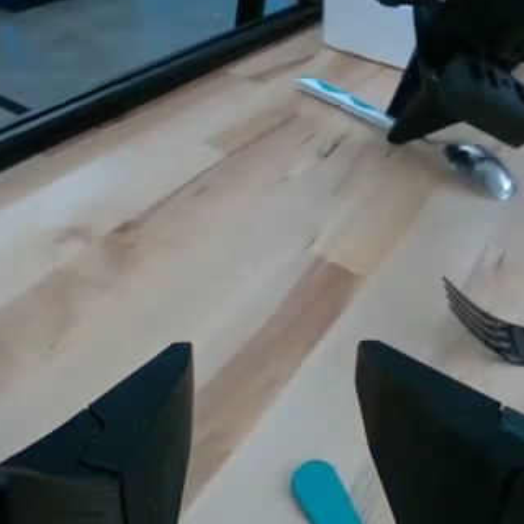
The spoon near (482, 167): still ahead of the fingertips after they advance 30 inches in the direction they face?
Nope
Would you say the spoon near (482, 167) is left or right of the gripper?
Right
